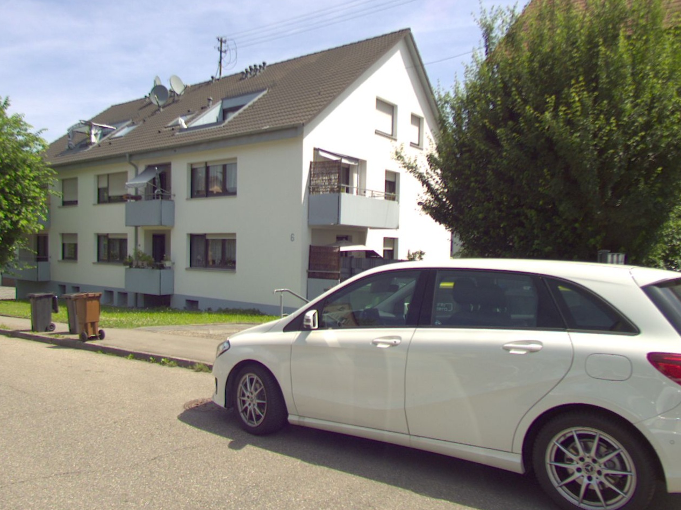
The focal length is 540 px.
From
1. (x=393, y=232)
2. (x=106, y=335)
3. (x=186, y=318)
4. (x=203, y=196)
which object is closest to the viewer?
(x=106, y=335)

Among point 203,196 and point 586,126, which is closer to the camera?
point 586,126

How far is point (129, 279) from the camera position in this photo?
2085cm

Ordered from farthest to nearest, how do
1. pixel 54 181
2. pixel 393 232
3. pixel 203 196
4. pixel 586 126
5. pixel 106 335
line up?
pixel 54 181 > pixel 203 196 > pixel 393 232 > pixel 106 335 > pixel 586 126

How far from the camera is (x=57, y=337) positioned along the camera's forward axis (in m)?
11.8

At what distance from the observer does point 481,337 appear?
12.2 ft

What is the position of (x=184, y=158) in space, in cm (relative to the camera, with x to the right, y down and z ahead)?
(-599, -362, 2006)

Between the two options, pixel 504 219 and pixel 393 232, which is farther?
pixel 393 232

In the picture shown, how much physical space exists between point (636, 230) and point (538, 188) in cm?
150

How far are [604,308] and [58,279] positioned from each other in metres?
26.9

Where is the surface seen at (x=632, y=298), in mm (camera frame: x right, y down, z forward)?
(1715, 251, 3409)

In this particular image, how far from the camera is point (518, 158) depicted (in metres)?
8.13

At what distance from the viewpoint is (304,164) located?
56.5ft

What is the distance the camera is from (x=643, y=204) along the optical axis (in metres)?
7.64

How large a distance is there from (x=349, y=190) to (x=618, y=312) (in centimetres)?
1396

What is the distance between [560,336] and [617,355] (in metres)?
0.32

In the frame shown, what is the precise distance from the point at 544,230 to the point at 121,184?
19.1 metres

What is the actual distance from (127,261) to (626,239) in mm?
19194

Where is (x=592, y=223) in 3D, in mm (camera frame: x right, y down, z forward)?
(3917, -487, 8980)

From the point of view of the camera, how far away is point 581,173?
7496 mm

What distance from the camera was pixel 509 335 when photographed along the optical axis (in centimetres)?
362

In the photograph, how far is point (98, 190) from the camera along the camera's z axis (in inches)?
938

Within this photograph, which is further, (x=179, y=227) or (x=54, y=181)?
(x=54, y=181)
